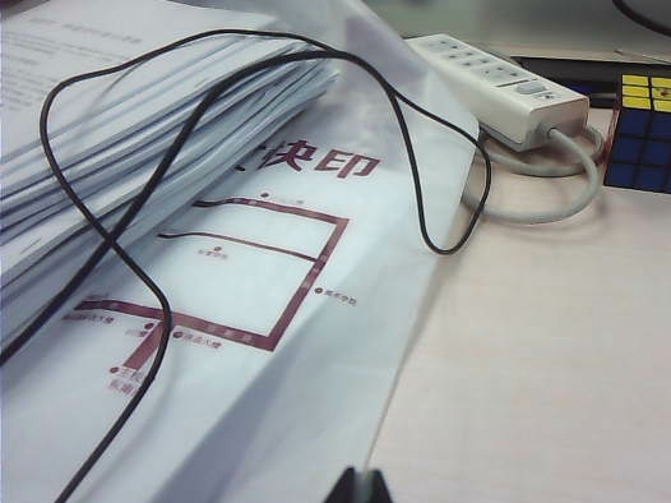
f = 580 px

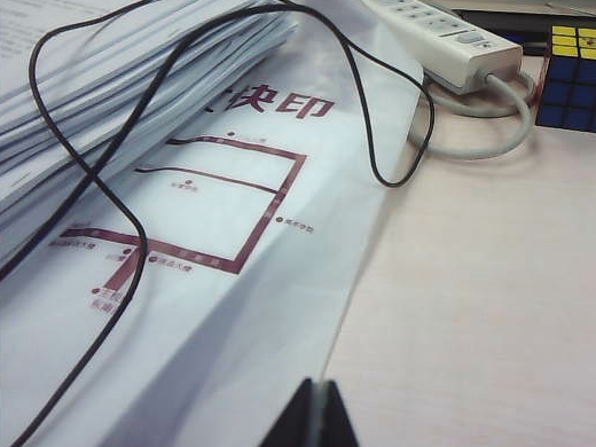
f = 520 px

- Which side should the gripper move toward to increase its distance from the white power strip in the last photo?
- Left.
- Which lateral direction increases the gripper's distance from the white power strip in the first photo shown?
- Left.
